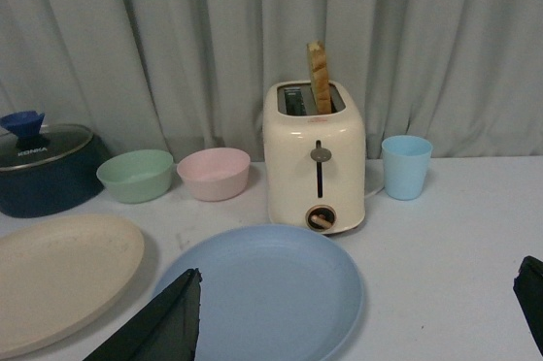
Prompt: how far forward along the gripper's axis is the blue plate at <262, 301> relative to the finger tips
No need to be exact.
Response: approx. 230mm

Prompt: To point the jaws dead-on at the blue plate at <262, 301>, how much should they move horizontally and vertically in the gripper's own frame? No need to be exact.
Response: left: 63mm / down: 258mm

